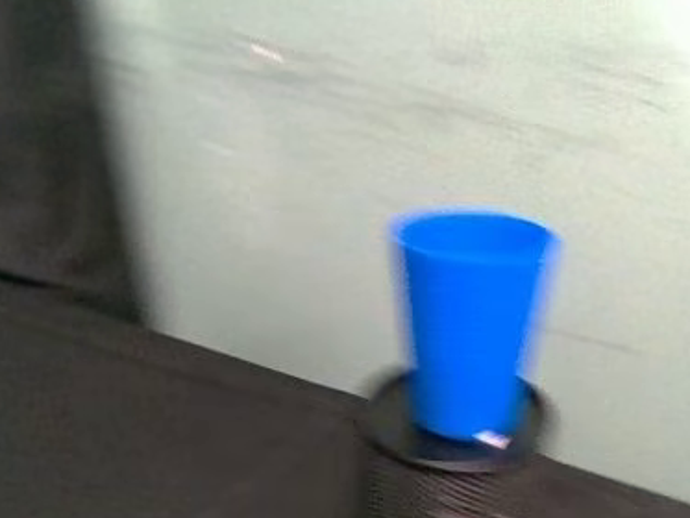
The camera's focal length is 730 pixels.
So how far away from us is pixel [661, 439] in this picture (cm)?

In camera coordinates, pixel [661, 439] has a depth of 66 cm.

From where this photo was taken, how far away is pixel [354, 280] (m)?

From where the picture was taken, pixel [354, 280] is about 0.82 m away.

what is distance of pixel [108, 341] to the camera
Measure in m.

Pixel [108, 341] has a depth from the camera of 0.58 m.

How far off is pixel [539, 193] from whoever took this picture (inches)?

In camera coordinates, pixel [539, 193] has a depth of 26 in.

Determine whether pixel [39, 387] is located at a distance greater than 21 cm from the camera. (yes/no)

Yes

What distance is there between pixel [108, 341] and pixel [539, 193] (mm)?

Pixel [108, 341] and pixel [539, 193] sit about 389 mm from each other.

